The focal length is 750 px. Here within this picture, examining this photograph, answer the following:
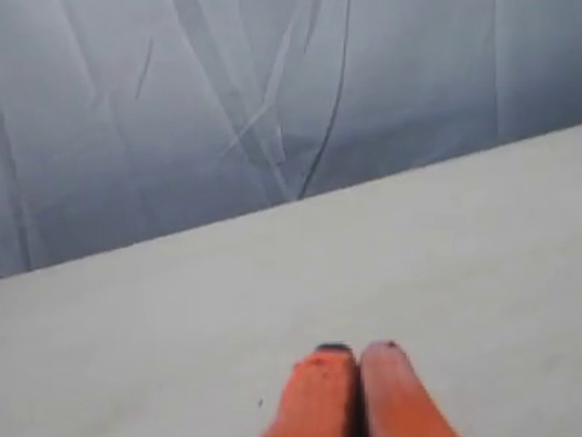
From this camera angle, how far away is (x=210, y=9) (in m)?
0.698

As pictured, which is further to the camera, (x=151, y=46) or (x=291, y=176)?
(x=291, y=176)

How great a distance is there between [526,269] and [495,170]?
159 mm

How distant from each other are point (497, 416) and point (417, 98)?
40.8 centimetres

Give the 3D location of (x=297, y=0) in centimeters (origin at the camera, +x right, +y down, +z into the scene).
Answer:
(0.6, -20.7, 71.3)

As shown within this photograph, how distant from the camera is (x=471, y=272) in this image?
1.981ft

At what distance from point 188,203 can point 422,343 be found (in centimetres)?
34.0

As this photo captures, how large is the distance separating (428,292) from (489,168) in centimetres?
19.7

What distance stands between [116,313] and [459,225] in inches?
11.80

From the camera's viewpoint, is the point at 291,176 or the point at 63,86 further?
the point at 291,176

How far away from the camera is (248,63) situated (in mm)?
736

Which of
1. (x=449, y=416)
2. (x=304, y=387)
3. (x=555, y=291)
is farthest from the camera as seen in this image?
(x=555, y=291)

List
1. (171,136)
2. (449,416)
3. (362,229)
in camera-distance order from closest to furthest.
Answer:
(449,416) < (362,229) < (171,136)

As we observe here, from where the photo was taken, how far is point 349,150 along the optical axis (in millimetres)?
813

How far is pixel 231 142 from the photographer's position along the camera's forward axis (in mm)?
775

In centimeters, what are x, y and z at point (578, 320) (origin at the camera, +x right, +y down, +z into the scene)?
(21.1, 7.5, 54.2)

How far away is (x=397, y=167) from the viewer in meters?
0.839

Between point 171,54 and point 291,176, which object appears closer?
point 171,54

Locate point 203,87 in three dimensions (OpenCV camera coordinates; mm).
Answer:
(-84, -127, 738)

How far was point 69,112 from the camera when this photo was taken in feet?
2.344

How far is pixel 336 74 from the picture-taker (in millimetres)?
763

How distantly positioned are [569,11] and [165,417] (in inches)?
22.73

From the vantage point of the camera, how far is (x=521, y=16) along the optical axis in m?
0.770
